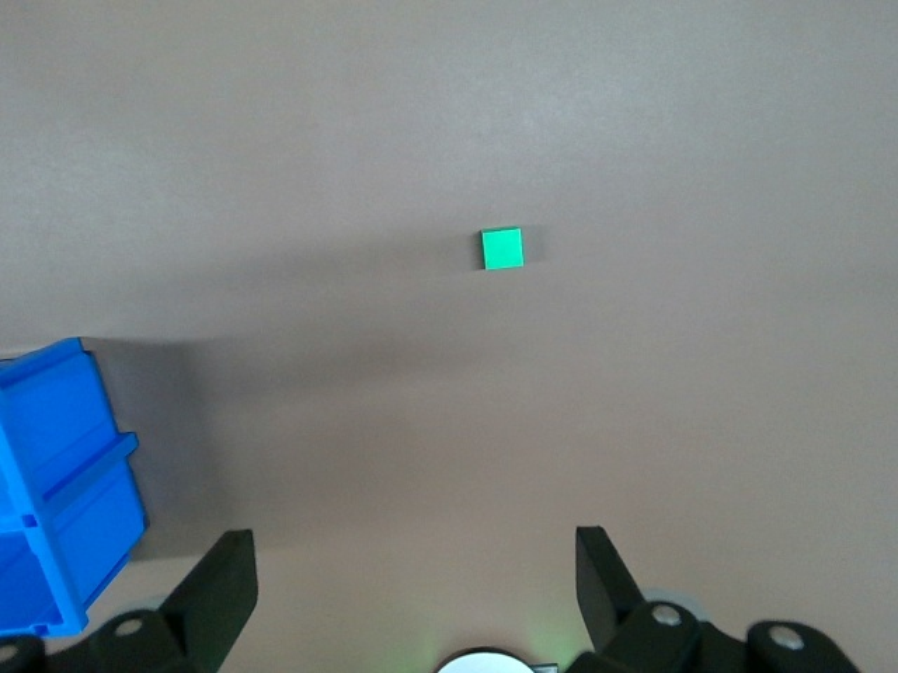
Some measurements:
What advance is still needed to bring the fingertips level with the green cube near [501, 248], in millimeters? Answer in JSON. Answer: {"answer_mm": 358}
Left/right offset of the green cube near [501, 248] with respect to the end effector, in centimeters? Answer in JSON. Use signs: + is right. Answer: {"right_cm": 6.0}
